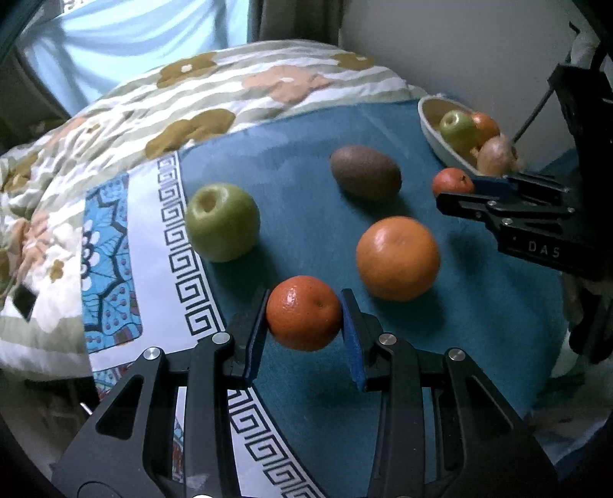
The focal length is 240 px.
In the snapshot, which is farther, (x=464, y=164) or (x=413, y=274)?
(x=464, y=164)

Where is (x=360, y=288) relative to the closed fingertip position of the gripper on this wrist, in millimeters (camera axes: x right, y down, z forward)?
(40, 4, 32)

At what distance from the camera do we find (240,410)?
4.52 inches

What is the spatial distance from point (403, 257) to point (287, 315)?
0.077 m

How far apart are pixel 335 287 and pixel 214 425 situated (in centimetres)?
13.1

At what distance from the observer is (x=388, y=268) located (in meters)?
0.130

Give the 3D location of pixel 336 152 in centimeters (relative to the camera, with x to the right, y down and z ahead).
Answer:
(2.7, -7.1, 19.4)

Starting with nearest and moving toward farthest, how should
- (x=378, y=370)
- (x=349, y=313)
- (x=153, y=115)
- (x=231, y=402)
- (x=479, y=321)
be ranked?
(x=378, y=370) → (x=349, y=313) → (x=231, y=402) → (x=479, y=321) → (x=153, y=115)

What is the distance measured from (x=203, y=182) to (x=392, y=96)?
2.348 ft

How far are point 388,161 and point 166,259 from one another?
19.7cm

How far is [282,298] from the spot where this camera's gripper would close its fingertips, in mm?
35

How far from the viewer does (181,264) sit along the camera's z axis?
0.525 feet

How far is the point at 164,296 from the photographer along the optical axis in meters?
0.146

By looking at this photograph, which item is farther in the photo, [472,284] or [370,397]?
[472,284]

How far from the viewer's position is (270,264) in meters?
0.168

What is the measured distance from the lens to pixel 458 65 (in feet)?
1.993

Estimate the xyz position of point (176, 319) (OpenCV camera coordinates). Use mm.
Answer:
(-90, 59, 140)

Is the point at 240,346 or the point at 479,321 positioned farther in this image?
the point at 479,321

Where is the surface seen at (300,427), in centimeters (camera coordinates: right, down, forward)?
(-0.3, 12.2, 11.2)

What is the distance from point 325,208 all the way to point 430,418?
0.187 meters

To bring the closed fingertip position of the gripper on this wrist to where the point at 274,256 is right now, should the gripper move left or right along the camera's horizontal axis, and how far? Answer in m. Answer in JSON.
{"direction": "left", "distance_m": 0.022}

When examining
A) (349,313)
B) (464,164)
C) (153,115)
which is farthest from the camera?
(153,115)

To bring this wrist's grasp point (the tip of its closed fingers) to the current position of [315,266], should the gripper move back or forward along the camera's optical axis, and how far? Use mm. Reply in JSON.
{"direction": "forward", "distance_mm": 38}

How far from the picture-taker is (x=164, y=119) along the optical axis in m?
0.544

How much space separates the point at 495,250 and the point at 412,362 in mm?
207

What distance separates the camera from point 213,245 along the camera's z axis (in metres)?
0.135

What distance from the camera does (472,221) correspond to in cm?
20.1
